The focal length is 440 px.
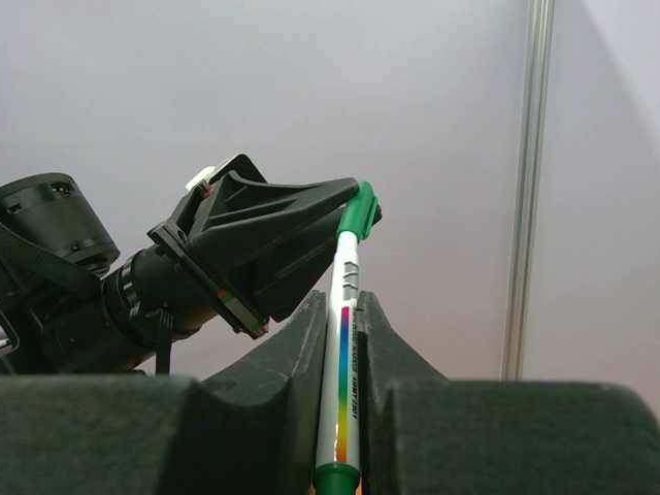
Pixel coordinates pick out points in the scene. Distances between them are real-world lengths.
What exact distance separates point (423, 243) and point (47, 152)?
1.946 ft

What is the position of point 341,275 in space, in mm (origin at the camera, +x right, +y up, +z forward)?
(4, -9, 148)

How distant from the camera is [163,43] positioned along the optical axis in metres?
0.637

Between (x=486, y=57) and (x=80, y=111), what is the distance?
65.2cm

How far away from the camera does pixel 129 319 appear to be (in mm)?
254

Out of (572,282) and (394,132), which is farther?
(572,282)

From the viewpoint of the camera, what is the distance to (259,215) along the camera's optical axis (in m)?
0.229

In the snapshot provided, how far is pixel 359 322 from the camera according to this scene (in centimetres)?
11.7

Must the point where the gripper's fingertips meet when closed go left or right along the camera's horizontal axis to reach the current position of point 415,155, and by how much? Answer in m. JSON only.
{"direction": "right", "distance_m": 0.141}

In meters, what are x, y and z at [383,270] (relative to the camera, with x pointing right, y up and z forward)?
(0.093, -0.040, 0.761)

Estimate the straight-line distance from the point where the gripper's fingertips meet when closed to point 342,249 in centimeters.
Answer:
2.5

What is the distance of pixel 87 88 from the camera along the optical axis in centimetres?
64.1

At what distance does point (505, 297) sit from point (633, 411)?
3.007 feet

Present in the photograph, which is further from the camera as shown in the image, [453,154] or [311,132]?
[453,154]

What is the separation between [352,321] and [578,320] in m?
0.799

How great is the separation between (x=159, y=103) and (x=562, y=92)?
0.670 m

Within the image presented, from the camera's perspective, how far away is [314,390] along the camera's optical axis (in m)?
0.099

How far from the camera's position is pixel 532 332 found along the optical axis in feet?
2.876

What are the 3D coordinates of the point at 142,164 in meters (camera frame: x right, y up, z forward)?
(-0.267, 0.119, 0.654)

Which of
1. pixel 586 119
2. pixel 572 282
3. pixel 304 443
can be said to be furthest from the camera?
pixel 572 282

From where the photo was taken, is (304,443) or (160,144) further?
(160,144)

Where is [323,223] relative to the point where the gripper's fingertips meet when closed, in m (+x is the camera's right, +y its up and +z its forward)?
(-0.008, 0.031, 0.071)

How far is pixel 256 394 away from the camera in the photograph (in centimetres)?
6.5

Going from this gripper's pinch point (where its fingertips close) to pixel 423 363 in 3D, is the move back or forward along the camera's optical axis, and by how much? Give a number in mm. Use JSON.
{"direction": "back", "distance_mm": 65}

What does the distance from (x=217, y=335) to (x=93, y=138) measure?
0.332 meters

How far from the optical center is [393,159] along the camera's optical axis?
0.732m

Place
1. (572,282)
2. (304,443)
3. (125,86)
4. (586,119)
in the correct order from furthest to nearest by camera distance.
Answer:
(572,282) > (586,119) > (125,86) > (304,443)
